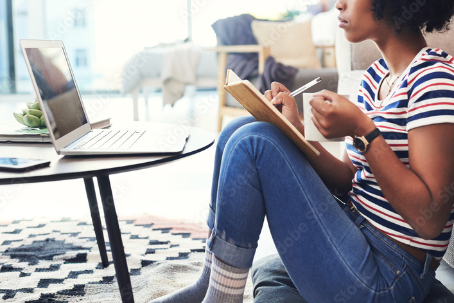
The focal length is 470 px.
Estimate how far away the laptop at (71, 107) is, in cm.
96.2
